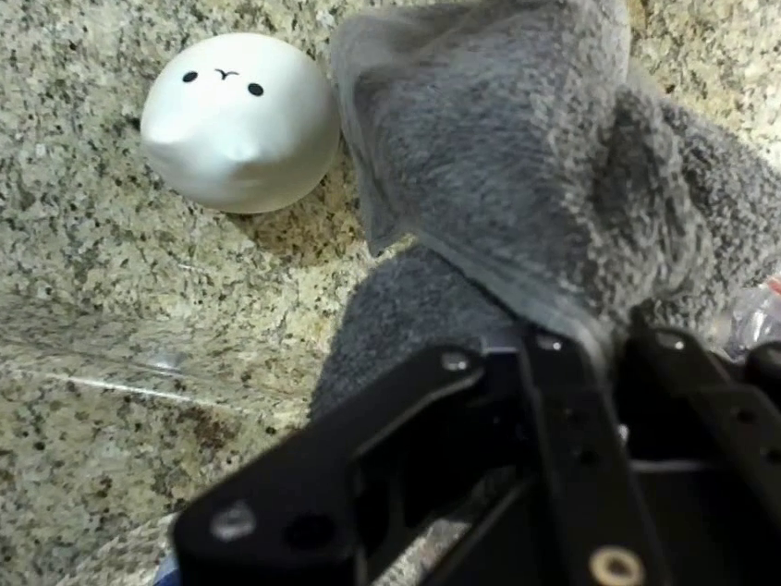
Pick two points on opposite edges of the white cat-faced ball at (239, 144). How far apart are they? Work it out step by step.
True span ≈ 11.1 cm
Opposite edges: (239, 32), (239, 213)
Span in the image = 213 − 32 = 181 px
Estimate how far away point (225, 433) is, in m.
0.46
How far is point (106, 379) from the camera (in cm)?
44.7
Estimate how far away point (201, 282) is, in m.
0.55
